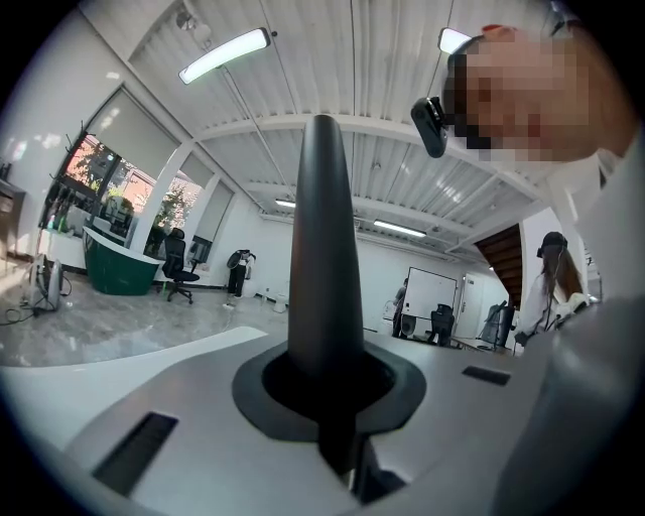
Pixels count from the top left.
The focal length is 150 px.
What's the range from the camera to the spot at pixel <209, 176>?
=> 272 centimetres
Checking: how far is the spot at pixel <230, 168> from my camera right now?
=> 295 centimetres
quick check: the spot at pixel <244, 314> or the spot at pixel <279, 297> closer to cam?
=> the spot at pixel <244, 314>
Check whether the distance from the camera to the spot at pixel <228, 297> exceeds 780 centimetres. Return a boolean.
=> false
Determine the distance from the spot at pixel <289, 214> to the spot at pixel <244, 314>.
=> 329 centimetres
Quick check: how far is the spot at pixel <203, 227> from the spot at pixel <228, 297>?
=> 181 centimetres
